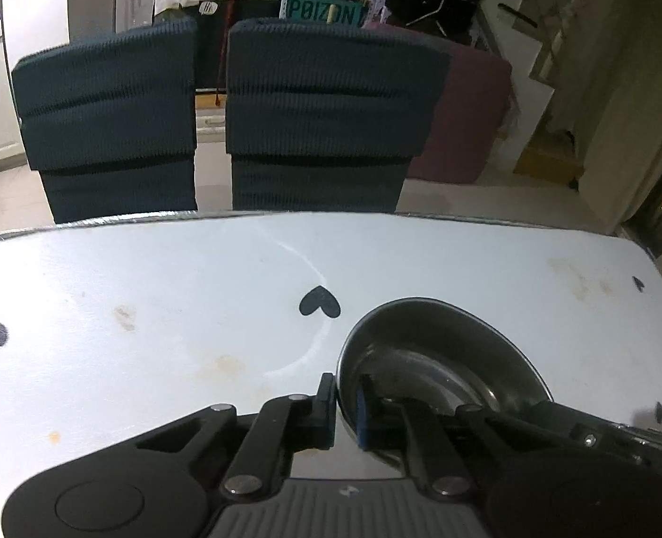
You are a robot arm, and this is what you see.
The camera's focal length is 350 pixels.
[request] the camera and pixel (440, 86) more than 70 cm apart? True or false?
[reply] False.
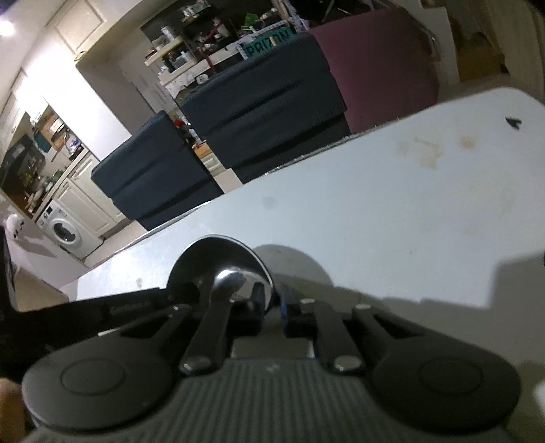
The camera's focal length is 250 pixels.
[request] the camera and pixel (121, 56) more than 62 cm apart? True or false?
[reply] True.
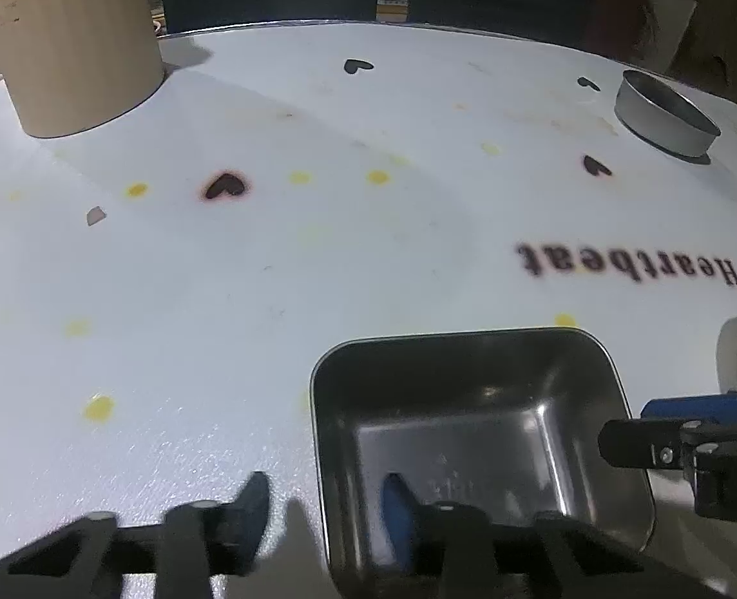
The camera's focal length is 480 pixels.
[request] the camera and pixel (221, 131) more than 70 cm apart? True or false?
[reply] False.
